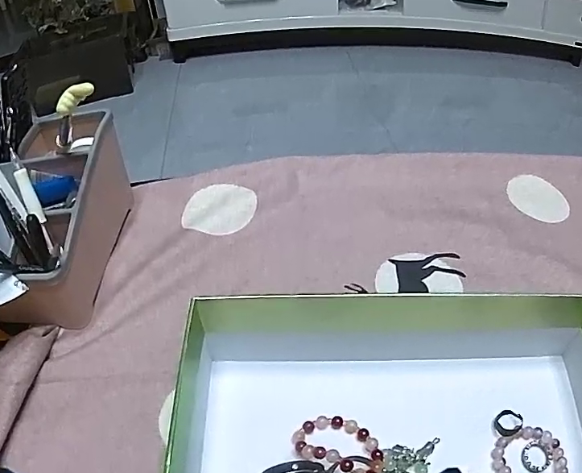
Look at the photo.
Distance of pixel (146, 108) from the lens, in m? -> 1.520 meters
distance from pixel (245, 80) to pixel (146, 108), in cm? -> 34.0 centimeters
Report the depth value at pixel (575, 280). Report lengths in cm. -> 39.8 centimeters
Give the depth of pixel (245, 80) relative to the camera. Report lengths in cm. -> 161.5 centimeters
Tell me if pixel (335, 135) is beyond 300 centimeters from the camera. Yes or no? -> no
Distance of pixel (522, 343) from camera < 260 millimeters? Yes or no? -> no
